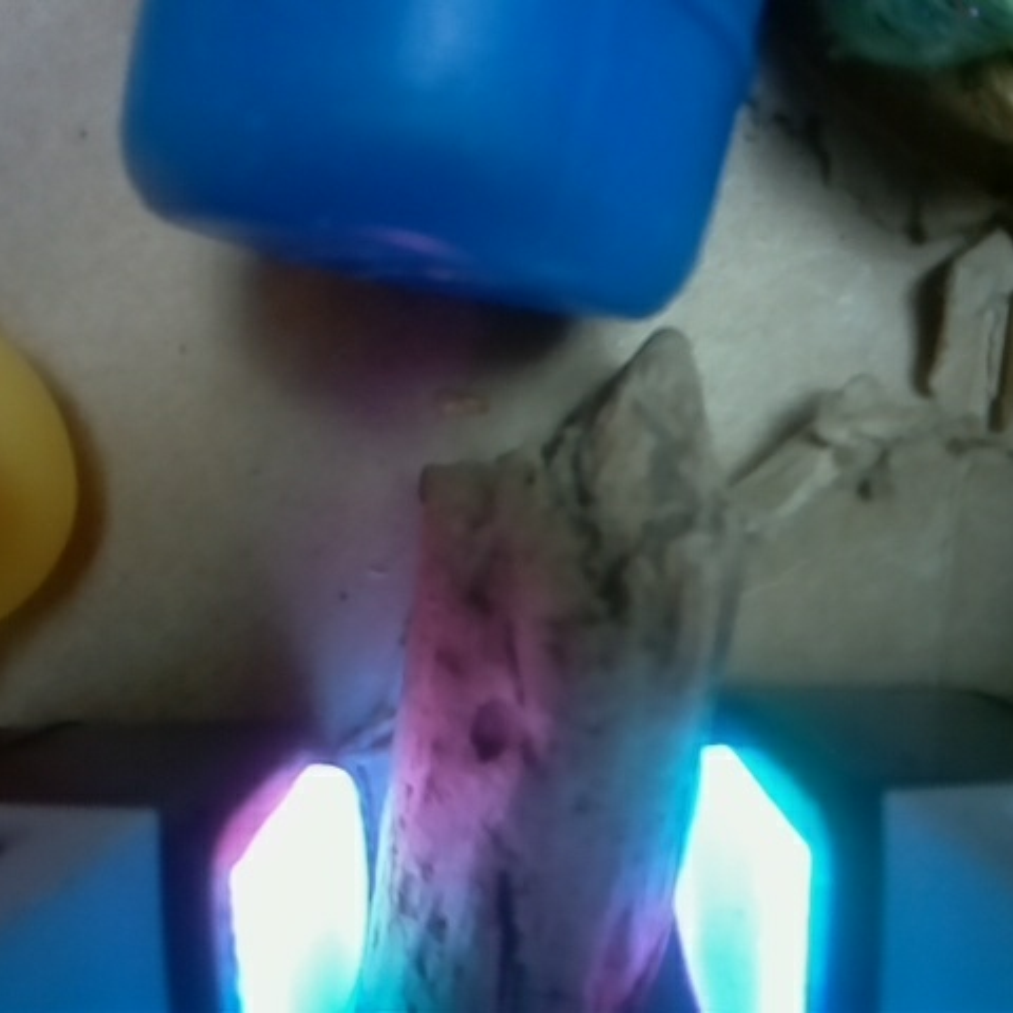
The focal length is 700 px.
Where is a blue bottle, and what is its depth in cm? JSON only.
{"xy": [520, 153], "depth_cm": 2.8}
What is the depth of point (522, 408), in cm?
5.8
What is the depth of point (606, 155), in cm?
2.9
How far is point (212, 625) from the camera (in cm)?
5.8
